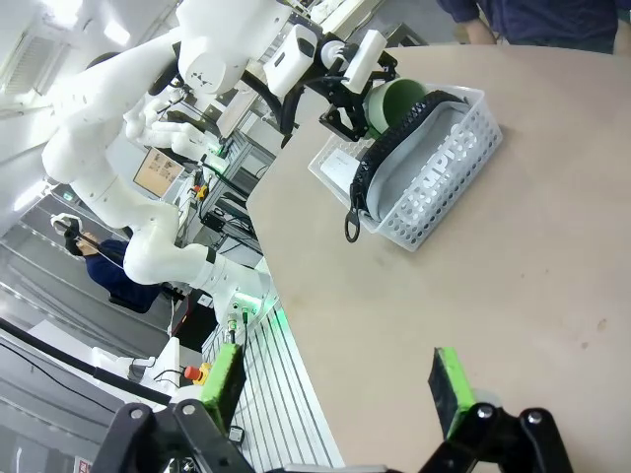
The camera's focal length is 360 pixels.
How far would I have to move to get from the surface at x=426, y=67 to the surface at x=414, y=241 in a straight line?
43.2 centimetres
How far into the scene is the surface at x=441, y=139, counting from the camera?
41.0 centimetres
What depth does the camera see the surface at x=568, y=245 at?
26.6 centimetres
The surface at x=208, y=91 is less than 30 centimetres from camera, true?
No
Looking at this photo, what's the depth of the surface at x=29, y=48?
217.0 centimetres
